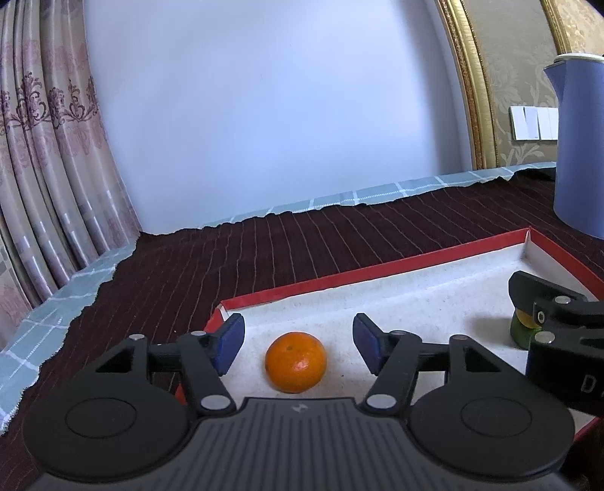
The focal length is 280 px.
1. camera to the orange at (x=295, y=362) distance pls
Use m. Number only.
0.173
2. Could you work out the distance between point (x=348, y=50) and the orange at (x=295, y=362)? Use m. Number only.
0.779
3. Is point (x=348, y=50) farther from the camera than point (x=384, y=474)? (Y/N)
Y
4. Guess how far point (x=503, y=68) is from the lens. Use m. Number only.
0.454
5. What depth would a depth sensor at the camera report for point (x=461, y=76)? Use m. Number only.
0.493
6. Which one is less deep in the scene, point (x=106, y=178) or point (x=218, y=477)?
point (x=218, y=477)
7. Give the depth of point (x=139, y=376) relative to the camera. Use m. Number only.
0.064
